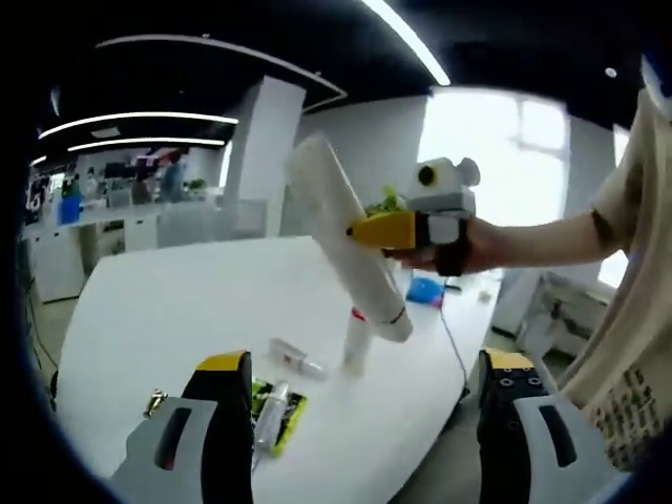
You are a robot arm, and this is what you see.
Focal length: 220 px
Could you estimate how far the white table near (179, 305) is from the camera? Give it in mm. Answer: 432
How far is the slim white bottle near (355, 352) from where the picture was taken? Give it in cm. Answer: 37.2
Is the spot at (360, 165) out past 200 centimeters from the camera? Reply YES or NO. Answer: YES.
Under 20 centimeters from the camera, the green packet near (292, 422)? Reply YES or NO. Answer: NO.
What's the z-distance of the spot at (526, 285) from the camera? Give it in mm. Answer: 1678
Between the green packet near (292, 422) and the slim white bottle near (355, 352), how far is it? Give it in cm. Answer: 16.9
